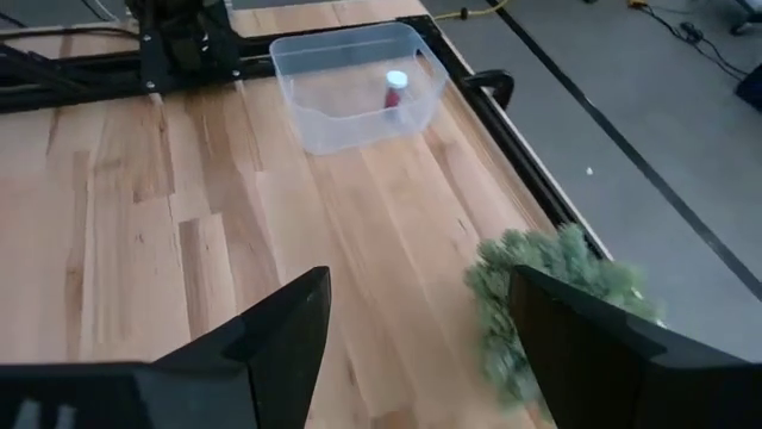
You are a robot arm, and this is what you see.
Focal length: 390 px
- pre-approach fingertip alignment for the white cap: Left: 0 centimeters, up: 5 centimeters
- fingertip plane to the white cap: 42 centimeters
